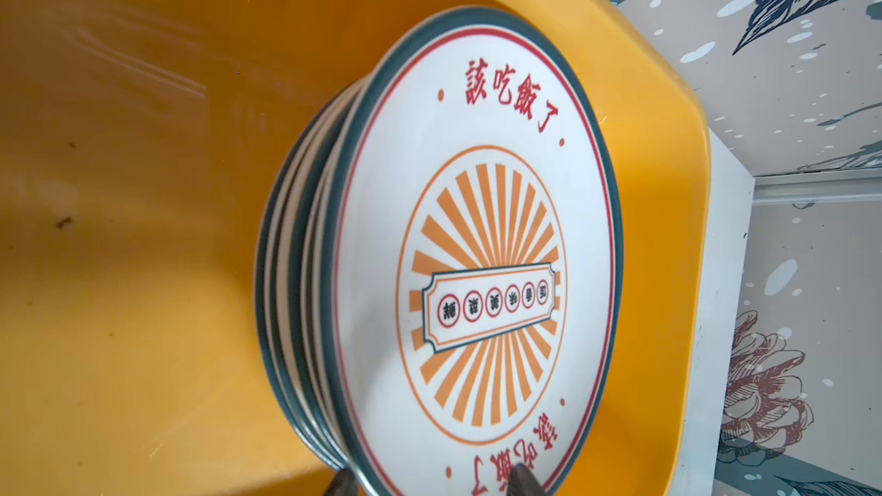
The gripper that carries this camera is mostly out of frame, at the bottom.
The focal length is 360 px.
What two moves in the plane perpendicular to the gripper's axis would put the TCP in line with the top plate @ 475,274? 1.9 centimeters right, 2.4 centimeters up
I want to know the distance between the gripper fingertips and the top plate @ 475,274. 7.4 centimeters
